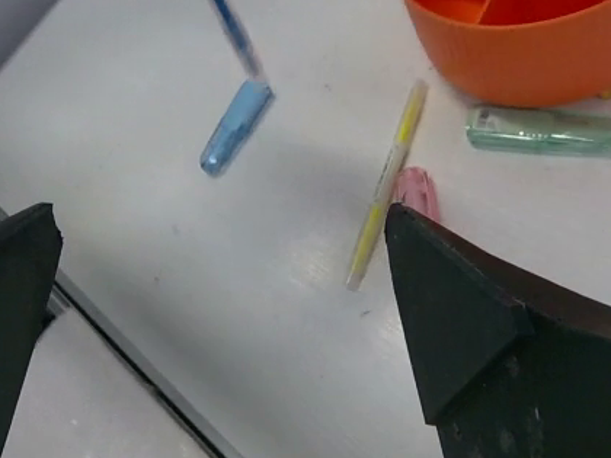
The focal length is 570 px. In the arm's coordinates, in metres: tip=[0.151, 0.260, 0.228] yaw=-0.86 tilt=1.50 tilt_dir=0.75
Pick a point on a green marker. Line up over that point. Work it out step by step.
Green marker: at (547, 131)
Spot straight below the gripper: (429, 387)
Gap right in the picture ≈ 0.094 m
Gap up in the picture ≈ 0.129 m
Picture right, in the arm's axes = (cos(yaw), sin(yaw)) = (cos(-0.86), sin(-0.86)) = (0.652, -0.758)
Picture up, in the arm's axes = (-sin(yaw), cos(yaw)) = (0.758, 0.652)
Move = gap right × picture right + gap up × picture up = 0.094 × (0.652, -0.758) + 0.129 × (0.758, 0.652) = (0.159, 0.013) m
Target = tip + move = (0.151, 0.260) + (0.159, 0.013) = (0.310, 0.273) m
Length of the move = √(0.159² + 0.013²) = 0.160 m
Already lined up (within 0.02 m)? 0.160 ≥ 0.02, so no
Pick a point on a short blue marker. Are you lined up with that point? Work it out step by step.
Short blue marker: at (234, 128)
Spot straight below the gripper: (429, 387)
Gap right in the picture ≈ -0.112 m
Gap up in the picture ≈ 0.199 m
Picture right, in the arm's axes = (cos(yaw), sin(yaw)) = (cos(-0.86), sin(-0.86)) = (0.652, -0.758)
Picture up, in the arm's axes = (-sin(yaw), cos(yaw)) = (0.758, 0.652)
Move = gap right × picture right + gap up × picture up = -0.112 × (0.652, -0.758) + 0.199 × (0.758, 0.652) = (0.078, 0.215) m
Target = tip + move = (0.151, 0.260) + (0.078, 0.215) = (0.229, 0.475) m
Length of the move = √(0.078² + 0.215²) = 0.229 m
Lined up (within 0.02 m)? 0.229 ≥ 0.02, so no
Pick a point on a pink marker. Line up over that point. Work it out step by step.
Pink marker: at (416, 192)
Spot straight below the gripper: (429, 387)
Gap right in the picture ≈ 0.014 m (as if seen from straight overhead; perspective puts the point's pixel left of the landing spot)
Gap up in the picture ≈ 0.110 m
Picture right, in the arm's axes = (cos(yaw), sin(yaw)) = (cos(-0.86), sin(-0.86)) = (0.652, -0.758)
Picture up, in the arm's axes = (-sin(yaw), cos(yaw)) = (0.758, 0.652)
Move = gap right × picture right + gap up × picture up = 0.014 × (0.652, -0.758) + 0.110 × (0.758, 0.652) = (0.093, 0.061) m
Target = tip + move = (0.151, 0.260) + (0.093, 0.061) = (0.244, 0.321) m
Length of the move = √(0.093² + 0.061²) = 0.111 m
Already lined up (within 0.02 m)? 0.111 ≥ 0.02, so no
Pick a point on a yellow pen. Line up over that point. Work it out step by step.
Yellow pen: at (387, 183)
Spot straight below the gripper: (429, 387)
Gap right in the picture ≈ -0.004 m
Gap up in the picture ≈ 0.123 m
Picture right, in the arm's axes = (cos(yaw), sin(yaw)) = (cos(-0.86), sin(-0.86)) = (0.652, -0.758)
Picture up, in the arm's axes = (-sin(yaw), cos(yaw)) = (0.758, 0.652)
Move = gap right × picture right + gap up × picture up = -0.004 × (0.652, -0.758) + 0.123 × (0.758, 0.652) = (0.091, 0.083) m
Target = tip + move = (0.151, 0.260) + (0.091, 0.083) = (0.242, 0.343) m
Length of the move = √(0.091² + 0.083²) = 0.123 m
Already lined up (within 0.02 m)? 0.123 ≥ 0.02, so no
